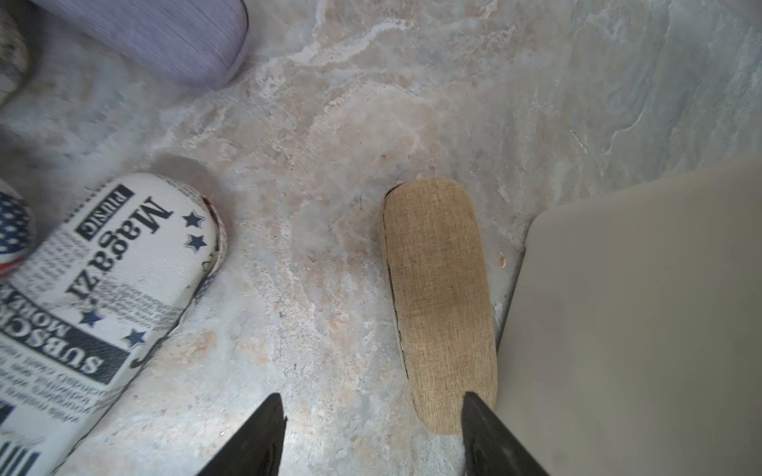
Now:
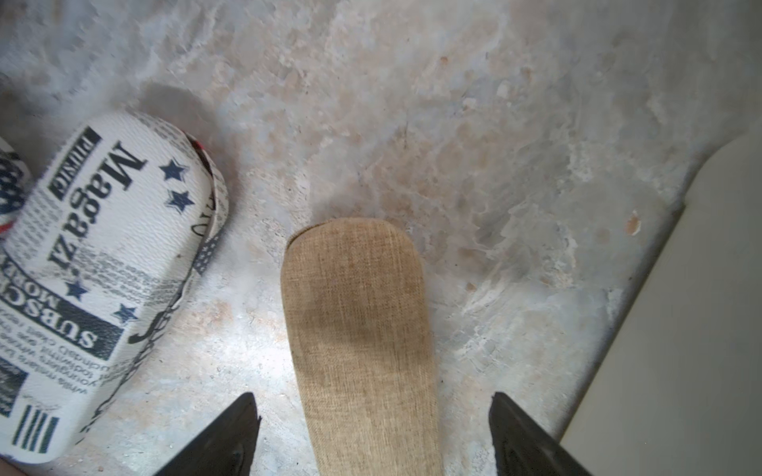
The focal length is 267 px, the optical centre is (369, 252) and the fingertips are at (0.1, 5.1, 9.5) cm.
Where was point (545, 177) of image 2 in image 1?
[449, 231]
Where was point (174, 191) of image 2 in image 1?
[192, 235]
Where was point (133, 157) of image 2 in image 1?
[161, 209]
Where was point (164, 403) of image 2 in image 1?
[131, 443]
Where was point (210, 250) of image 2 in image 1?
[208, 284]
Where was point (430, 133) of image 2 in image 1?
[377, 200]
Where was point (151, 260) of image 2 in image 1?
[166, 290]
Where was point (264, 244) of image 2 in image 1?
[251, 279]
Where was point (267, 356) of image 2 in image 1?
[247, 379]
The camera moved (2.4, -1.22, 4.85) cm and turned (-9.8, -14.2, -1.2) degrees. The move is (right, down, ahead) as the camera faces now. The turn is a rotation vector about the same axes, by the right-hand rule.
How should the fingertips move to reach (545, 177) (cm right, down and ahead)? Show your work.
Match in image 1: (449, 231)
Lens distortion: small
Without the rotation = (449, 231) rotated by (9.8, 14.2, 1.2) degrees = (534, 181)
Shift in x = 534 − 545 = -11 px
Pixels from centre = 534 − 369 = 165 px
Depth = (focal length × move right − pixels from centre × move ahead) ÷ shift = (267 × 2.4 − 165 × 4.85) ÷ (-11) = (640.8 − 800.25) ÷ (-11) = -159.45 ÷ (-11) = 14.5 cm
Right of the camera ≈ 9.6 cm
Down from the camera ≈ -3.8 cm
From the fingertips = (right, down, depth) − fingertips = (9.6, -3.8, 14.5) − (0.1, 5.1, 9.5) = (9.5, -8.9, 5.0) cm
Between the fingers? no
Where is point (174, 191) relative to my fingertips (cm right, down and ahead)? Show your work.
Match in image 1: (192, 235)
Lens distortion: small
Without the rotation = (192, 235) rotated by (9.8, 14.2, 1.2) degrees = (273, 190)
Shift in x = 273 − 174 = 99 px
Pixels from centre = 273 − 369 = -96 px
Depth = (focal length × move right − pixels from centre × move ahead) ÷ shift = (267 × 2.4 − (-96) × 4.85) ÷ 99 = (640.8 − (-465.6)) ÷ 99 = 1106.4 ÷ 99 = 11.2 cm
Right of the camera ≈ -8.2 cm
Down from the camera ≈ -2.4 cm
From the fingertips = (right, down, depth) − fingertips = (-8.2, -2.4, 11.2) − (0.1, 5.1, 9.5) = (-8.3, -7.5, 1.7) cm
Between the fingers? no
